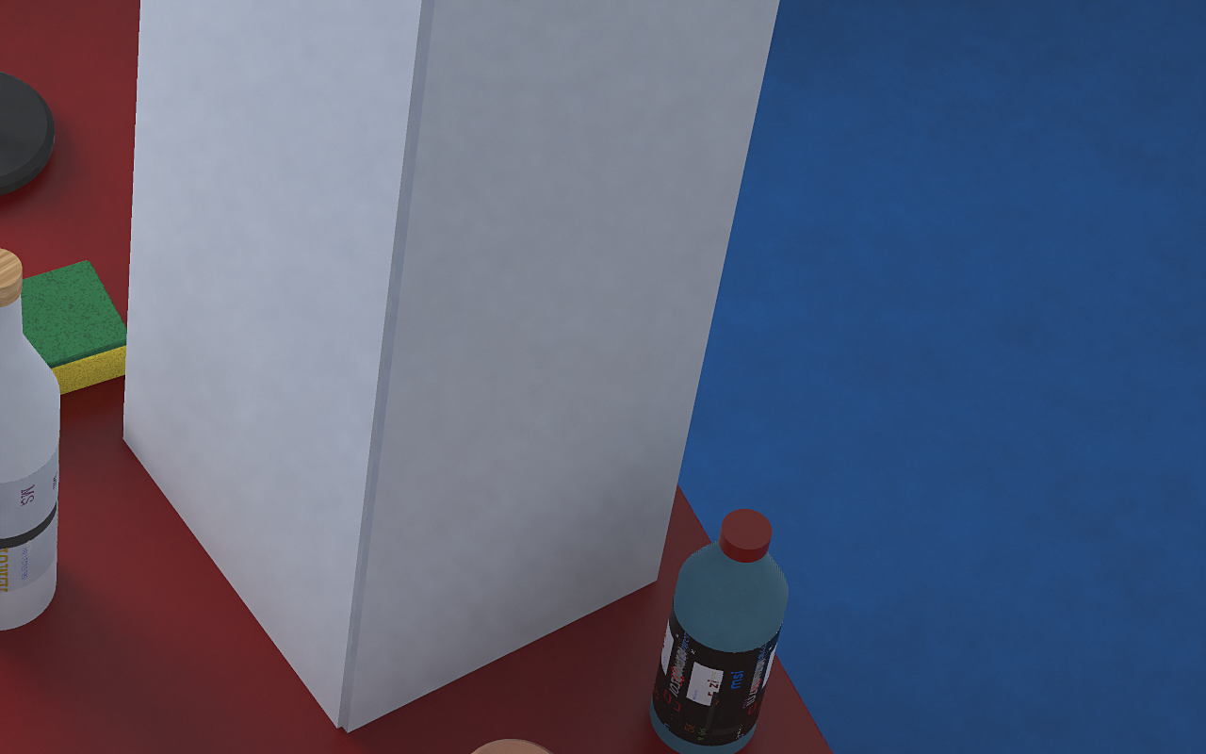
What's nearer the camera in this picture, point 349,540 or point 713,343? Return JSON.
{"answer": "point 349,540"}
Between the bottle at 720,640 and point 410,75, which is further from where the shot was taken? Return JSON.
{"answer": "bottle at 720,640"}
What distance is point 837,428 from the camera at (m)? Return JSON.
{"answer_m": 3.86}
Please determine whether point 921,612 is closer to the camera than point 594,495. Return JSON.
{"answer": false}
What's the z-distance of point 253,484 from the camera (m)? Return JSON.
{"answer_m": 2.49}
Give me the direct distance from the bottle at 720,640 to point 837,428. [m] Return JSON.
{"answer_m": 1.42}
